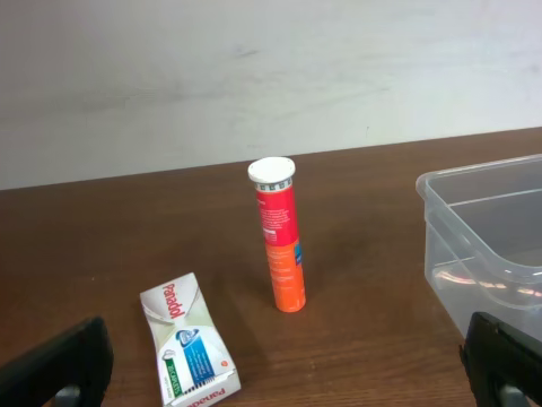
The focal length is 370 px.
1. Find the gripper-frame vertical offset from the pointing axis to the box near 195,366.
down: 5.4 inches
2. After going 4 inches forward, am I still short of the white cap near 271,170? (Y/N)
Y
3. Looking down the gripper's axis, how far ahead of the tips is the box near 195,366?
4.1 inches
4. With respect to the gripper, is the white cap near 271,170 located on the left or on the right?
left
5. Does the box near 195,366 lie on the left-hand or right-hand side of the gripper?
left
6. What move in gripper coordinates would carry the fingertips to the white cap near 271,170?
left: 0.6 inches, down: 0.9 inches, forward: 7.1 inches
